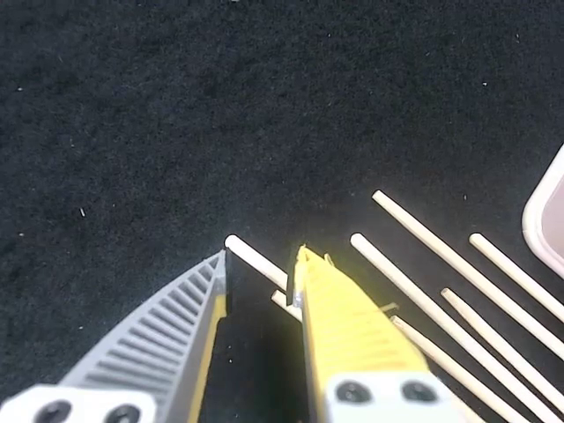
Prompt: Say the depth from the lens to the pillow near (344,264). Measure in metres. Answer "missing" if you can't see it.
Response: missing

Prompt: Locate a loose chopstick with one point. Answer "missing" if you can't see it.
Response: (255,261)

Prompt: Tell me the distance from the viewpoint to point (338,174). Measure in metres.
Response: 0.177

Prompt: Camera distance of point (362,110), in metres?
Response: 0.184

